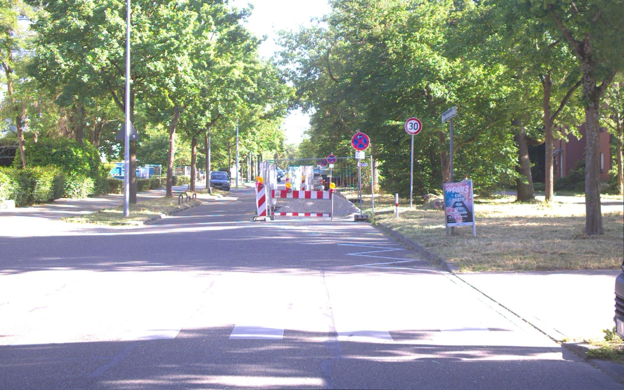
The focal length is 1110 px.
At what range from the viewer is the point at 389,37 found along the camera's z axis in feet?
143

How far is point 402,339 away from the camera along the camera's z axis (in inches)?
403

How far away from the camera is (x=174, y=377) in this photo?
818 cm

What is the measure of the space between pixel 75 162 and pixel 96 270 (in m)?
42.7

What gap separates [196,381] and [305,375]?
83cm

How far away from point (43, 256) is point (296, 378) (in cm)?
1335

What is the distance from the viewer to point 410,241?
24.8 metres

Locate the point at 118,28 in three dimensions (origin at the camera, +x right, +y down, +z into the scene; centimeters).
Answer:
(-720, -608, 4182)

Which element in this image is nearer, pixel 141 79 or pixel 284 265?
pixel 284 265

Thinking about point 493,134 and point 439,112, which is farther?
point 493,134

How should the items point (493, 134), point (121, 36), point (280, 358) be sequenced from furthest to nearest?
point (493, 134)
point (121, 36)
point (280, 358)

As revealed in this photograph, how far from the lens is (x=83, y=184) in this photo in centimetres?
5839

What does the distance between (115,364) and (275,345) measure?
1643mm

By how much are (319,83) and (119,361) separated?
67.2 meters

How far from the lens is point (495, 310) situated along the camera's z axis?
12.6 meters

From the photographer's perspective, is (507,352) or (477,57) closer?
(507,352)

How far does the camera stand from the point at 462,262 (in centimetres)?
1795

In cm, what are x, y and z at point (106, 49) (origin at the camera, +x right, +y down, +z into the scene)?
(-754, -519, 4126)

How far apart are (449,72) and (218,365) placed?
115 feet

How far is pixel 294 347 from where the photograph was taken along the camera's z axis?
973 centimetres

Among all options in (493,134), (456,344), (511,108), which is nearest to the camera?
(456,344)

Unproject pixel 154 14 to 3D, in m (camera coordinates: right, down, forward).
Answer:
(-5.97, -6.73, 42.80)

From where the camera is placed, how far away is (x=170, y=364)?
878 centimetres
